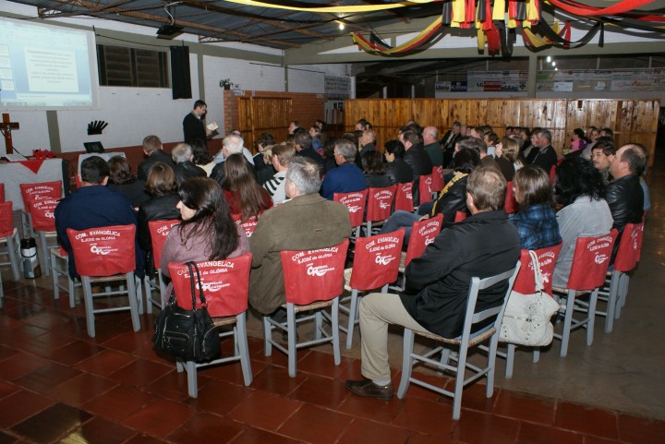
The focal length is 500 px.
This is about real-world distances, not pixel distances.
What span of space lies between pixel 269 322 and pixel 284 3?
4.74 metres

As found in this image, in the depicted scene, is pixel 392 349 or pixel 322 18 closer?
pixel 392 349

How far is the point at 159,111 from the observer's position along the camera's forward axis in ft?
32.6

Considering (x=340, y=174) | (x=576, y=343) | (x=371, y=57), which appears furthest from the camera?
(x=371, y=57)

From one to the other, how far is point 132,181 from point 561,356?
12.2 ft

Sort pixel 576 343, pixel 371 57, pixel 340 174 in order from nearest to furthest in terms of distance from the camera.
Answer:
pixel 576 343, pixel 340 174, pixel 371 57

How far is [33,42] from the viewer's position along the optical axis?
7512 millimetres

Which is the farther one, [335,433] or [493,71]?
[493,71]

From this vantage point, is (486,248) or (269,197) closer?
(486,248)

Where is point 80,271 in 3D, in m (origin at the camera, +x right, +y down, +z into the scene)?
(-1.69, 0.33, 3.37)

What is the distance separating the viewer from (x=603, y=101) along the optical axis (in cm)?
1236

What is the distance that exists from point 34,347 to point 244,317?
162cm

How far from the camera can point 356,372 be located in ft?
10.2

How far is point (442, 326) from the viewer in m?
2.53

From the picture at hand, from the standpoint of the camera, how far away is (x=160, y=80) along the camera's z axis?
32.6ft

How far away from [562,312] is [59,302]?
12.9ft

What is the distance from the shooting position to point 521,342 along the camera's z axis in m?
2.78

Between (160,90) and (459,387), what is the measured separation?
9054 mm

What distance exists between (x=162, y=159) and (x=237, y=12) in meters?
4.97

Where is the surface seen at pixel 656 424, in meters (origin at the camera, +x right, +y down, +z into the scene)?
(1.67, 1.04, 2.59)

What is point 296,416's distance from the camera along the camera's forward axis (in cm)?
266

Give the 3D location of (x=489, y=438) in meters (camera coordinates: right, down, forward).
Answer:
(0.78, 1.07, 2.49)

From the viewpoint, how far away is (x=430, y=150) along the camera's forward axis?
727 cm
